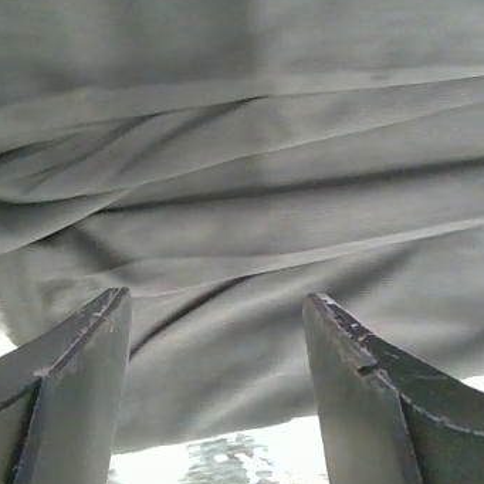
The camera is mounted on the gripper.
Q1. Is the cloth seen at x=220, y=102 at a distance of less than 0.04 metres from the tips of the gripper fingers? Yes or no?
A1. No.

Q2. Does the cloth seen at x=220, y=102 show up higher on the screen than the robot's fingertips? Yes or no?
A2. Yes.

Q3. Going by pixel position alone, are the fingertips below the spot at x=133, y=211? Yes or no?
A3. Yes.

